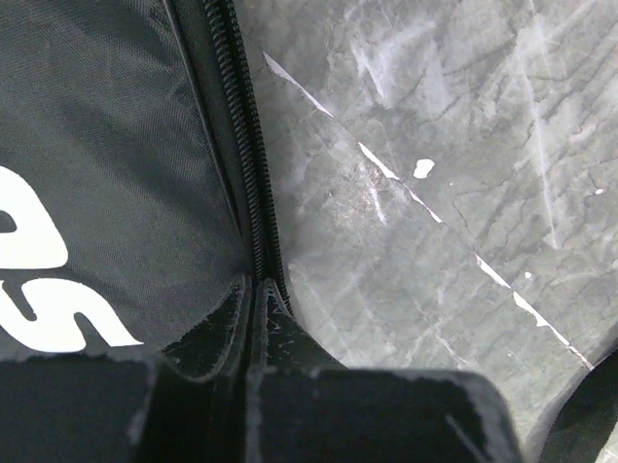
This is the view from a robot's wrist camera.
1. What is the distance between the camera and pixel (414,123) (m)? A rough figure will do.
Roughly 0.13 m.
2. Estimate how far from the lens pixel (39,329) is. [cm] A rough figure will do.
Roughly 16 cm.
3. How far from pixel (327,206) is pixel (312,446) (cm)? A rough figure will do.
Roughly 12 cm.
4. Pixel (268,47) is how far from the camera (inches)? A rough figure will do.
Roughly 5 in.
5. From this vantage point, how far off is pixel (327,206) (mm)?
Roughly 146 mm.
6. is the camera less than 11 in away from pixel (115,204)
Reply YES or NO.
YES.
